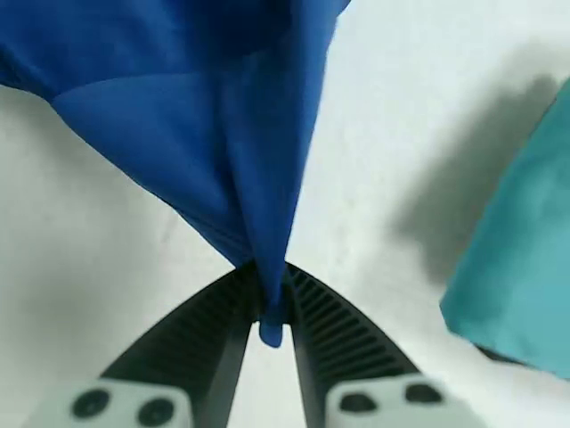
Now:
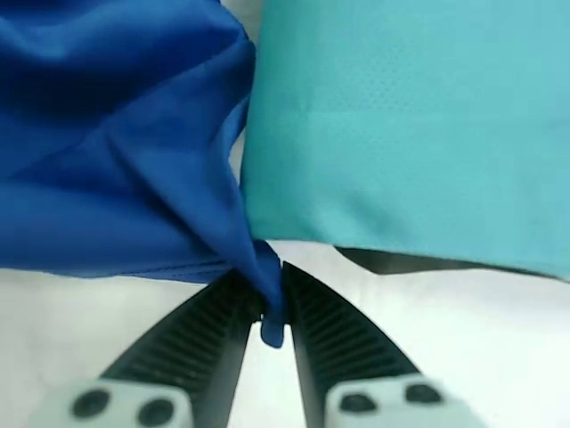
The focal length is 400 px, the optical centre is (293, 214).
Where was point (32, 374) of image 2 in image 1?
hidden
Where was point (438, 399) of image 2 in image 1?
on the gripper
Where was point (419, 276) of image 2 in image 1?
[493, 362]
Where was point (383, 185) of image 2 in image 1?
[543, 343]
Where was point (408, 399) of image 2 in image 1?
on the gripper
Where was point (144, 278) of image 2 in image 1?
hidden
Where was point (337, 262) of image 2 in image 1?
[446, 339]
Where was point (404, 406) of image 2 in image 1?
on the gripper
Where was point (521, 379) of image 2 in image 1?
out of view
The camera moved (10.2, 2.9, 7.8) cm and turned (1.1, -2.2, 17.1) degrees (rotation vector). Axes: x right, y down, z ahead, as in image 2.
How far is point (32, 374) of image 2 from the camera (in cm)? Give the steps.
Match in image 1: hidden, so can't triangulate
Depth by eye ≈ 16.6 cm
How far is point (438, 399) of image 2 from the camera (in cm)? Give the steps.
Match in image 1: it moves with the camera, so can't triangulate
Depth by eye ≈ 7.4 cm
